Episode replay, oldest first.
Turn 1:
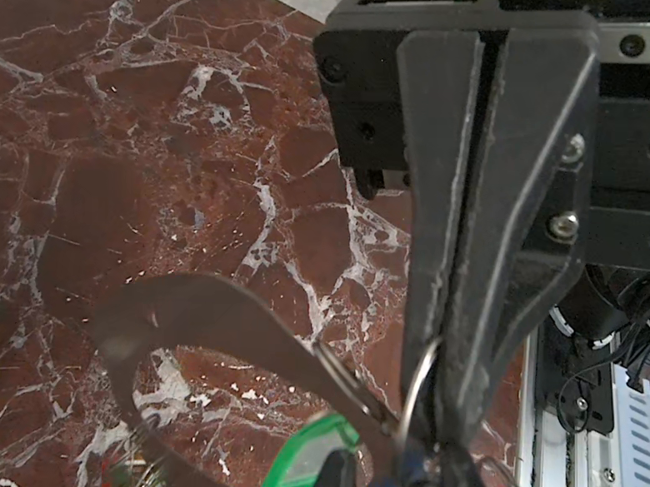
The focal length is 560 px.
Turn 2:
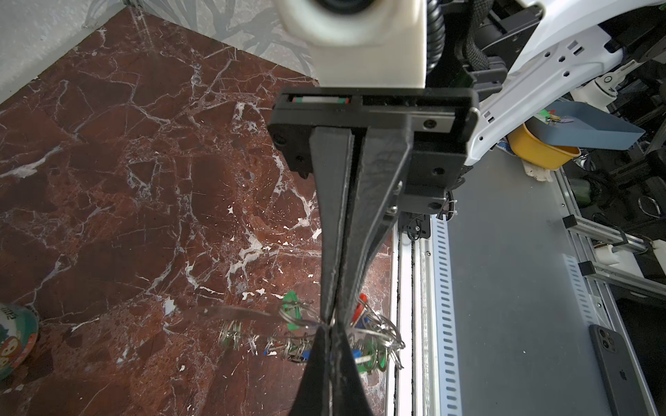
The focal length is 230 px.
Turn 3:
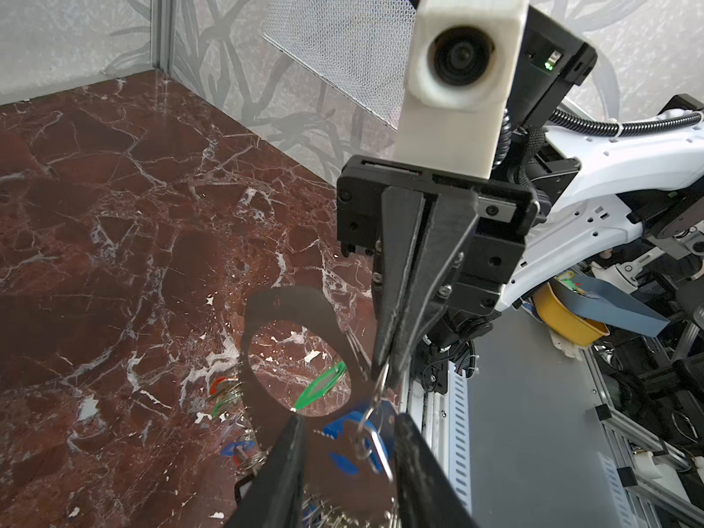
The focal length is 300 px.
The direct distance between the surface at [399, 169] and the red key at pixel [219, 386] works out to 12.6 inches.
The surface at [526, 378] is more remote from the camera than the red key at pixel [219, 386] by 11.0 inches.
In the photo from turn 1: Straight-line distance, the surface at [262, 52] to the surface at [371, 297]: 11.7 inches.
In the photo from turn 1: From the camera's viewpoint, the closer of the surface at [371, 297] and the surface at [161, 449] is the surface at [161, 449].
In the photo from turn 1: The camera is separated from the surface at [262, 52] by 24.3 inches.
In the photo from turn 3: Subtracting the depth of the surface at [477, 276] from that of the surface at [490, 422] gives 13.4 inches.
